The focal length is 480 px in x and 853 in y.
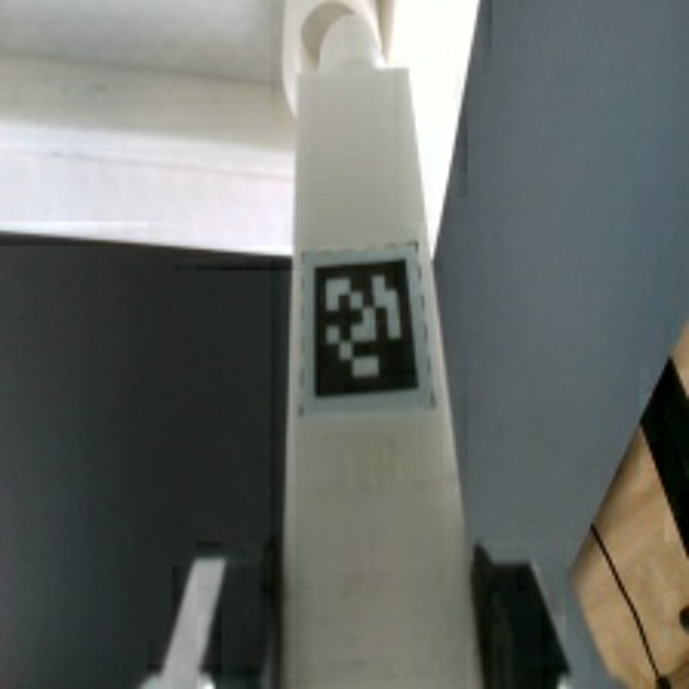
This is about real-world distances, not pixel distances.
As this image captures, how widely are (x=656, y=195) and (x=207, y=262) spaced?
0.698 feet

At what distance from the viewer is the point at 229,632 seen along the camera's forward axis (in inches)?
2.87

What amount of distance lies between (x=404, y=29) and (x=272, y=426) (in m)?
0.16

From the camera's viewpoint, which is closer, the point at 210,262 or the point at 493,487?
the point at 210,262

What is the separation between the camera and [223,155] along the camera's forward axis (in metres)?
0.17

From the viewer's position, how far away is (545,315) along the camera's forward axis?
0.842 ft

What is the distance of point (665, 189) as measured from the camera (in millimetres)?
229

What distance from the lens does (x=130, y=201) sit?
7.03 inches

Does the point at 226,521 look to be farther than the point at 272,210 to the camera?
Yes

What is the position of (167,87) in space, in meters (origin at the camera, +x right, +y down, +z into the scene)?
(-0.068, -0.053, 0.182)

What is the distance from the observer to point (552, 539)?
34.5 cm

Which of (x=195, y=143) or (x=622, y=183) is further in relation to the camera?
(x=622, y=183)

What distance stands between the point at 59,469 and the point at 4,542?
64 mm

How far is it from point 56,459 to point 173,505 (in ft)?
0.21

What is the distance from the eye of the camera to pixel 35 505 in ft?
0.96

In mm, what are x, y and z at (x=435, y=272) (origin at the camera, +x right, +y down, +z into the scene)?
(42, -19, 240)

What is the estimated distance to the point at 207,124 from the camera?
176 millimetres

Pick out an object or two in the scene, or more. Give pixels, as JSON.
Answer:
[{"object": "leg", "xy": [370, 339]}]
